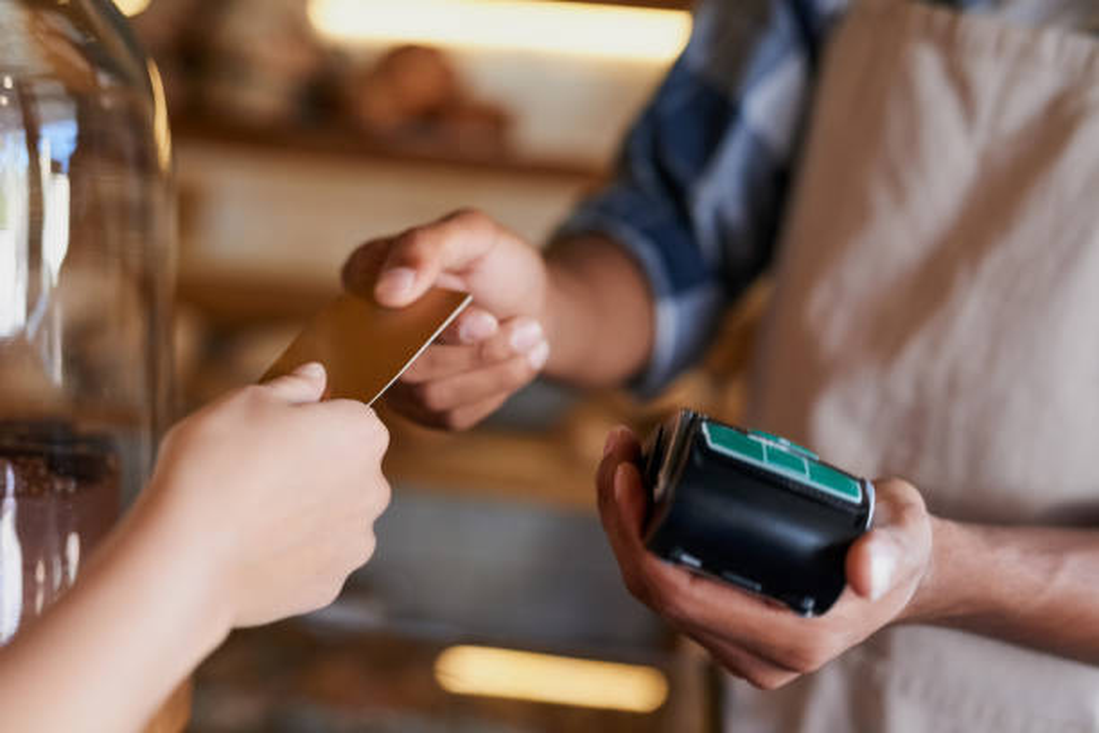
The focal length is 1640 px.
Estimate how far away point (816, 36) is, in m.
0.850
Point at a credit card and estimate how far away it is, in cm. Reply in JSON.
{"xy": [369, 342], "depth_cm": 58.0}
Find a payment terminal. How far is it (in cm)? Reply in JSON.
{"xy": [753, 511], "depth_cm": 50.8}
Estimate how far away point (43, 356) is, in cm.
65.9
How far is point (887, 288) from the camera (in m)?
0.757
